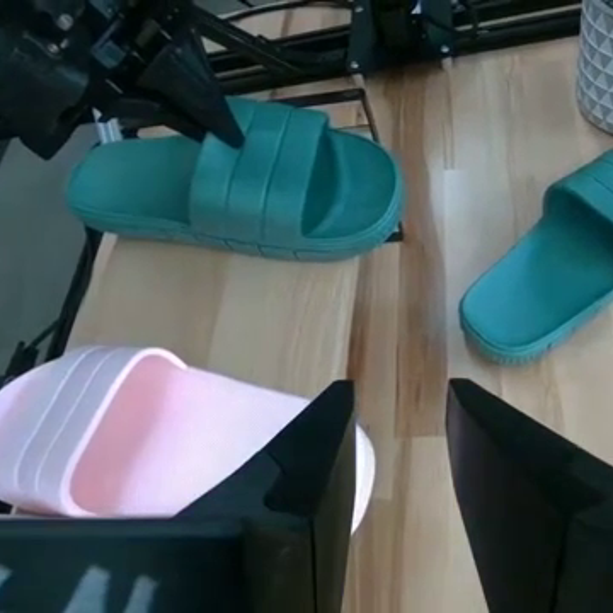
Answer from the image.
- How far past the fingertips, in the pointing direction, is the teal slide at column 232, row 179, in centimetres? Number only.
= 26.4
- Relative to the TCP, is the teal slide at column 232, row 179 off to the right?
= No
